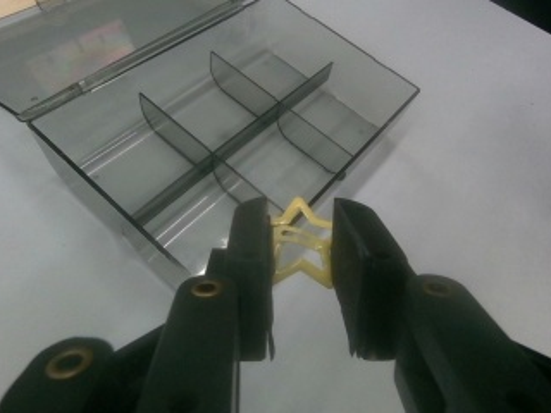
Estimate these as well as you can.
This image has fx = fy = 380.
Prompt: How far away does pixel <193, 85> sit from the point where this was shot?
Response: 25.1 centimetres

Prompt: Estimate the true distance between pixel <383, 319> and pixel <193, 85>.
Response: 22.4 centimetres

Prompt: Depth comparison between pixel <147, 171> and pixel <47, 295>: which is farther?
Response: pixel <147, 171>

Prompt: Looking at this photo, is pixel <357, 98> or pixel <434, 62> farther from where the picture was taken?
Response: pixel <434, 62>

